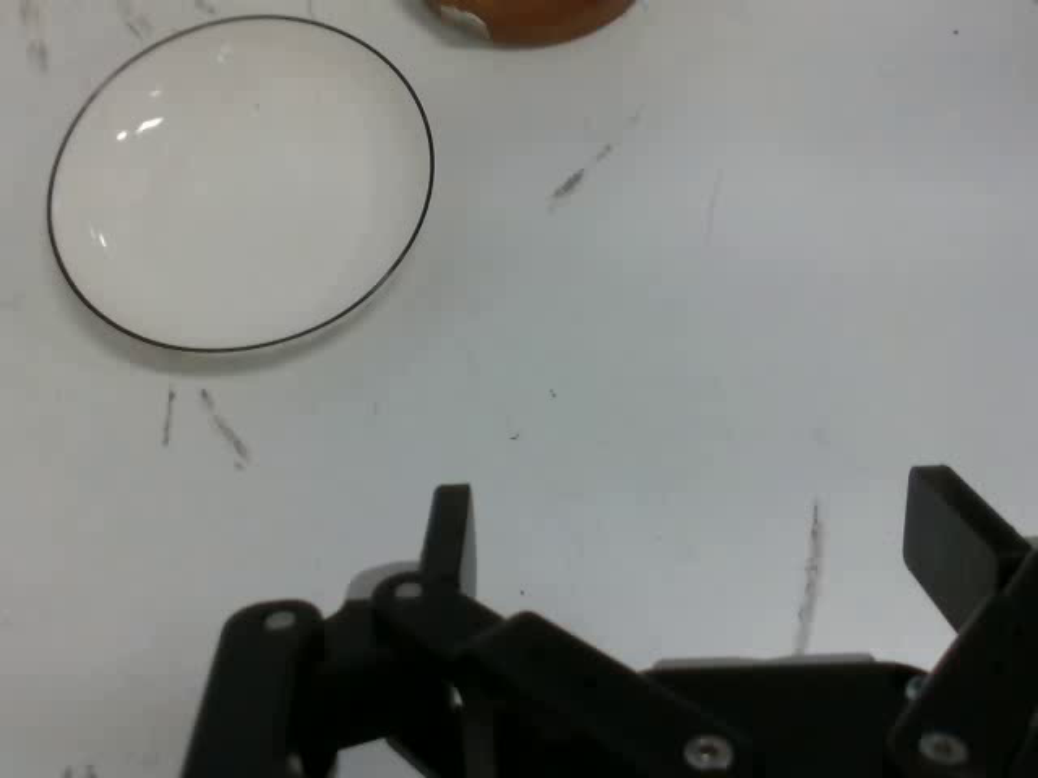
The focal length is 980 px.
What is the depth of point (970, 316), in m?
0.443
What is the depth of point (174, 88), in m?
0.490
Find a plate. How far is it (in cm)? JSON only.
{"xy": [240, 182], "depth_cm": 47.8}
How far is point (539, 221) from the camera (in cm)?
46.8
